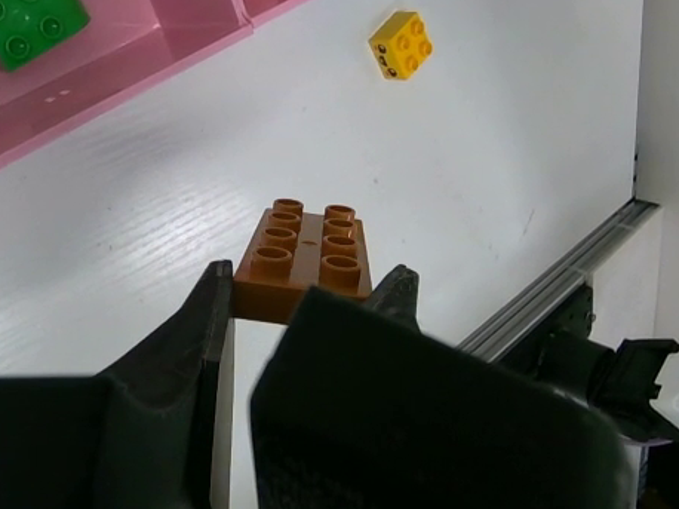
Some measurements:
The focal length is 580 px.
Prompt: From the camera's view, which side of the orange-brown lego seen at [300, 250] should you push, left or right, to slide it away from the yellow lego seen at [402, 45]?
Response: right

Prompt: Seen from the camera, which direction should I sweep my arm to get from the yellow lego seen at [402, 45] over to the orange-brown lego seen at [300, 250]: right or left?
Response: left

